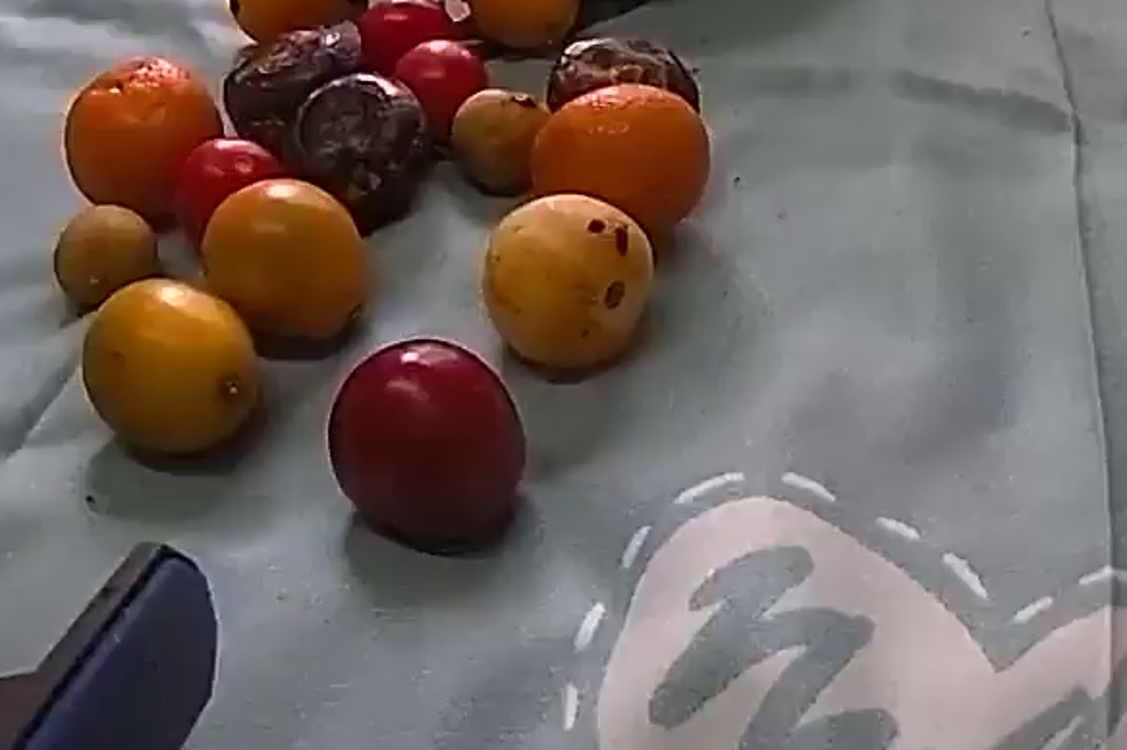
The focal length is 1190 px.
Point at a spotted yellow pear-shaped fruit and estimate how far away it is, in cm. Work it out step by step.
Position in the image: (564, 280)
Opposite edges: (568, 193), (568, 376)
Size in pixels = 376 − 193 = 183 px
Actual size ≈ 4.0 cm
Depth = focal length × actual size / size in pixels = 1190 × 4.0 / 183 = 26.0 cm
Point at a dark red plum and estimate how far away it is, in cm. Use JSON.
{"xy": [425, 444], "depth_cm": 21.6}
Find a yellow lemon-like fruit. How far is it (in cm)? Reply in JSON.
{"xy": [168, 367], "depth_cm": 22.5}
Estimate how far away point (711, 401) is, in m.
0.256
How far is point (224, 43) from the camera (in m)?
0.377
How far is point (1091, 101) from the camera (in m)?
0.352
